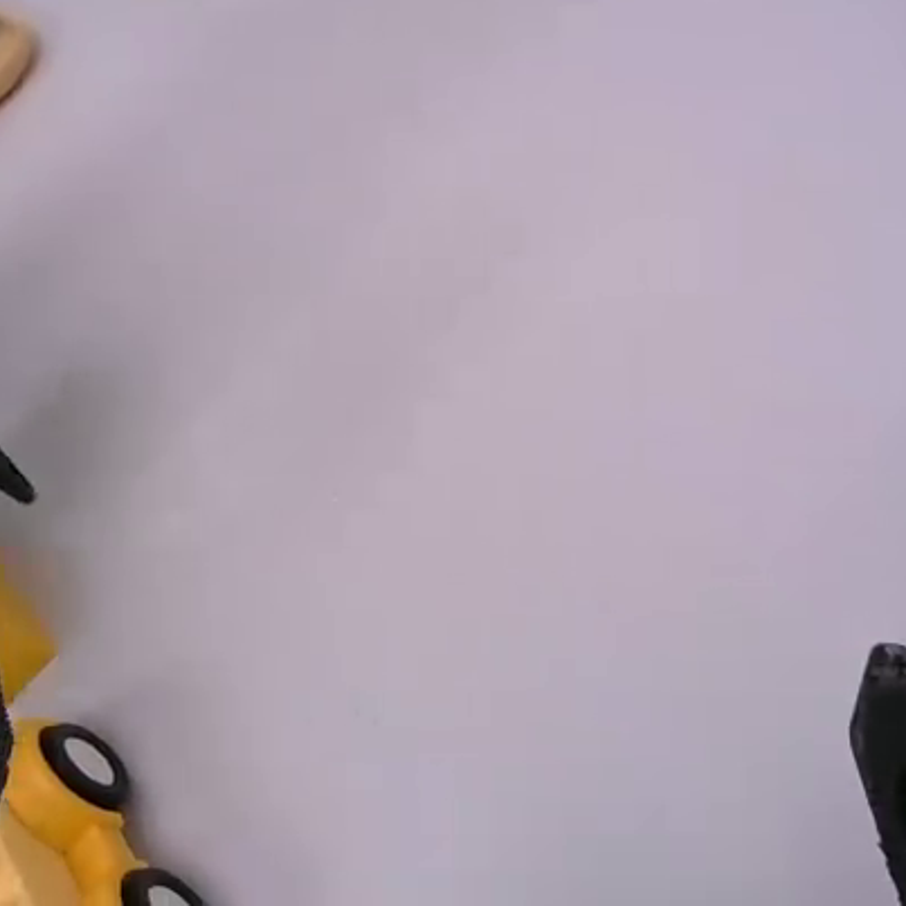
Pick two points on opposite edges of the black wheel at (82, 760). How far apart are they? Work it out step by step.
Actual size: about 2.7 cm
Opposite edges: (49, 727), (124, 802)
Size in the image = sqrt((124 - 49)^2 + (802 - 727)^2) = 106 px
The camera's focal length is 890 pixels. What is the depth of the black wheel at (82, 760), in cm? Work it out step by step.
Depth = focal length * actual size / size in the image = 890 * 2.7 / 106 = 22.7 cm
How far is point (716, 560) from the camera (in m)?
0.210
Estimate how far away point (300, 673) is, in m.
0.235
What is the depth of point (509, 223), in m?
0.288
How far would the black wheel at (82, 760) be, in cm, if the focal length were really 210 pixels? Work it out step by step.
Depth = focal length * actual size / size in the image = 210 * 2.7 / 106 = 5.3 cm
